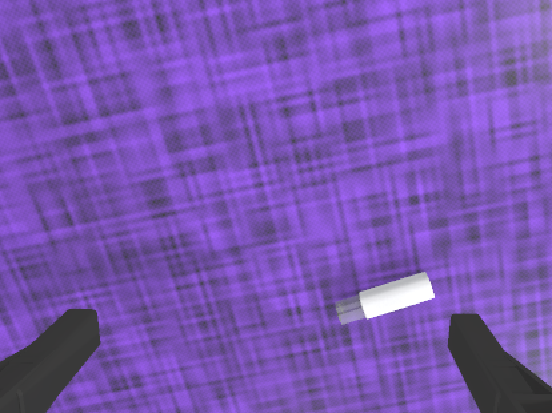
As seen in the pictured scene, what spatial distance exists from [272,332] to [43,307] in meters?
0.137

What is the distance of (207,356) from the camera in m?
0.266

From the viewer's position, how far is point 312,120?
20.9 cm

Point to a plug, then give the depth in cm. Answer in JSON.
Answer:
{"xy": [386, 299], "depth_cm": 22.8}

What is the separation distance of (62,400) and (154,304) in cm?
9.5

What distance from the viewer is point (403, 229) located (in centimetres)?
22.6

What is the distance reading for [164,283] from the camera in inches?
9.87

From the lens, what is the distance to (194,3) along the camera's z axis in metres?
0.195

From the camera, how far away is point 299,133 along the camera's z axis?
21.2 centimetres

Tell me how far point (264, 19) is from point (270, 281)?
0.147 metres

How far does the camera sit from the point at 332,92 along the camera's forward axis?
0.203 meters

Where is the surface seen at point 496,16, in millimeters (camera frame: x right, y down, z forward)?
(112, -96, 182)

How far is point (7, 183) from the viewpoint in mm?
238

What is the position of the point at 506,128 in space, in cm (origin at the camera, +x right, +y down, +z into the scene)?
(12.5, -4.2, 20.0)
